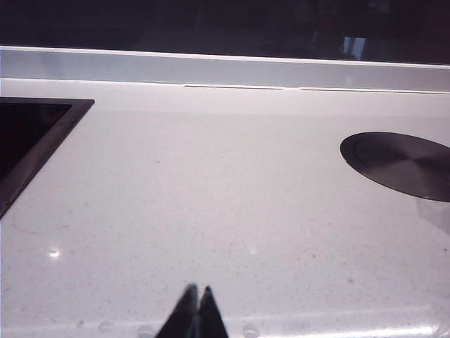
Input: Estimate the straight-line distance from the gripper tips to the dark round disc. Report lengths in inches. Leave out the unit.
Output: 14.3
